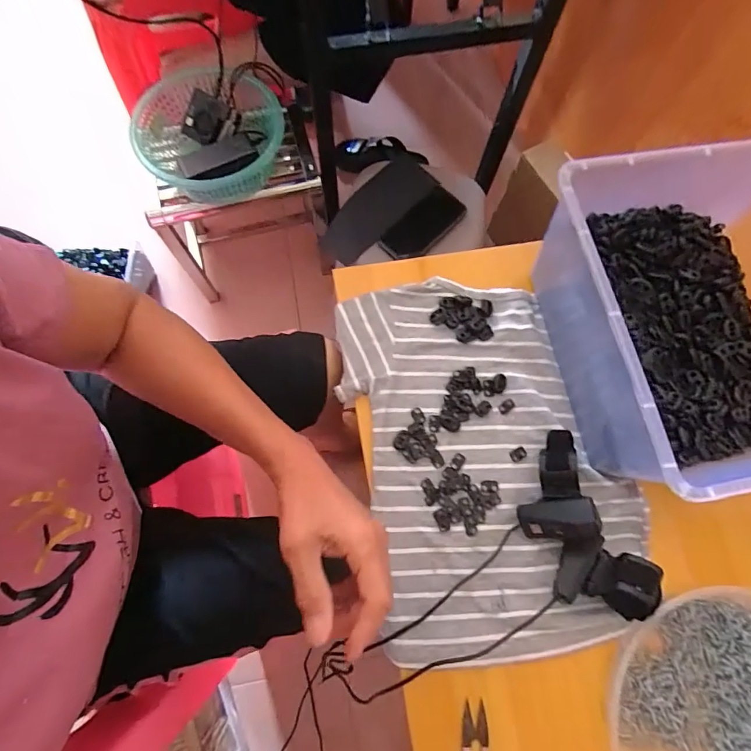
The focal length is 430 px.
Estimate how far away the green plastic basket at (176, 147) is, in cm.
75.2
